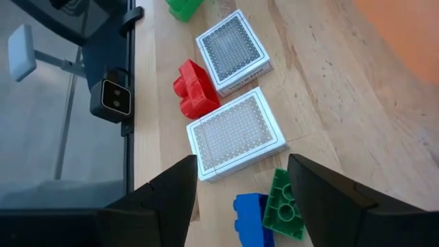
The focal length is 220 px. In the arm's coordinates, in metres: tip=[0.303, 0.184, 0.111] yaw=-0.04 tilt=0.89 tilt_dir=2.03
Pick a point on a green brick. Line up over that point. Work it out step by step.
Green brick: pixel (283, 206)
Spot straight below the gripper: (293, 185)
Offset right in the image ≈ -0.005 m
Offset up in the image ≈ -0.018 m
Image right, in the arm's axes = (cos(yaw), sin(yaw)) = (cos(-0.04), sin(-0.04)) = (0.999, -0.040)
Image up, in the arm's axes = (-sin(yaw), cos(yaw)) = (0.040, 0.999)
Move = offset right × image right + offset up × image up = -0.005 × (0.999, -0.040) + (-0.018) × (0.040, 0.999) = (-0.006, -0.018) m
Target = tip + move = (0.303, 0.184) + (-0.006, -0.018) = (0.297, 0.166) m
Distance to move = √((-0.006)² + (-0.018)²) = 0.019 m
Already lined up (within 0.02 m)? 0.019 < 0.02, so yes
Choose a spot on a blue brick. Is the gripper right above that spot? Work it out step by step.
Blue brick: pixel (250, 217)
Spot straight below the gripper: (293, 185)
Offset right in the image ≈ -0.028 m
Offset up in the image ≈ -0.026 m
Image right, in the arm's axes = (cos(yaw), sin(yaw)) = (cos(-0.04), sin(-0.04)) = (0.999, -0.040)
Image up, in the arm's axes = (-sin(yaw), cos(yaw)) = (0.040, 0.999)
Move = offset right × image right + offset up × image up = -0.028 × (0.999, -0.040) + (-0.026) × (0.040, 0.999) = (-0.029, -0.025) m
Target = tip + move = (0.303, 0.184) + (-0.029, -0.025) = (0.274, 0.159) m
Distance to move = √((-0.029)² + (-0.025)²) = 0.038 m
Lined up (within 0.02 m)? 0.038 ≥ 0.02, so no
